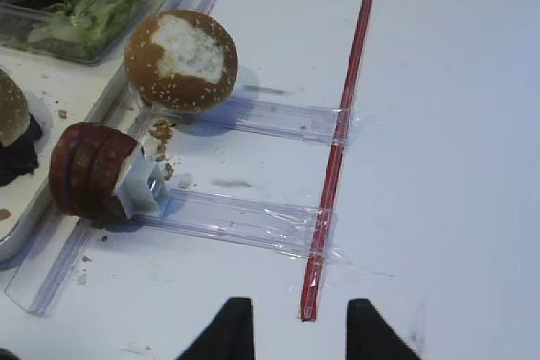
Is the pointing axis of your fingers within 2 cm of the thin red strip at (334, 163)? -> No
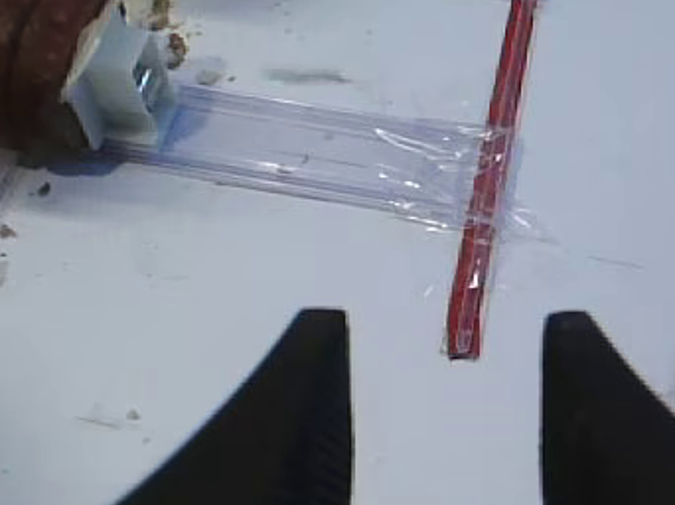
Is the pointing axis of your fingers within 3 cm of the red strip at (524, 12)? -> No
